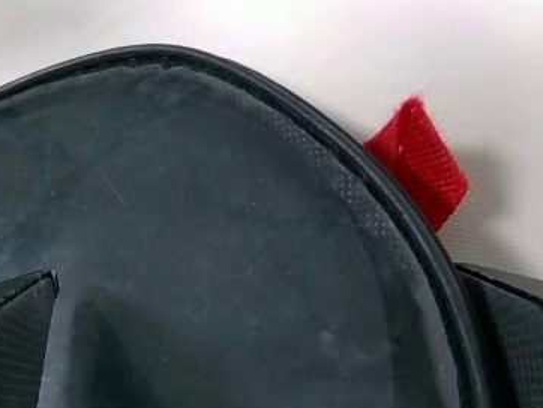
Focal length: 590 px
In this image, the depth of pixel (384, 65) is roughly 141 millimeters.
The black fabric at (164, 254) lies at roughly 108 millimeters from the camera.
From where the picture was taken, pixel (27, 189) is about 123 millimeters away.
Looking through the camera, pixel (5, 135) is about 132 millimeters away.
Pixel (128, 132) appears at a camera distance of 124 millimeters.
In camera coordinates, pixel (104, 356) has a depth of 101 millimeters.
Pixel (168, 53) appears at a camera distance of 130 millimeters.
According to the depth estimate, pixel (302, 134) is 111 millimeters from the camera.
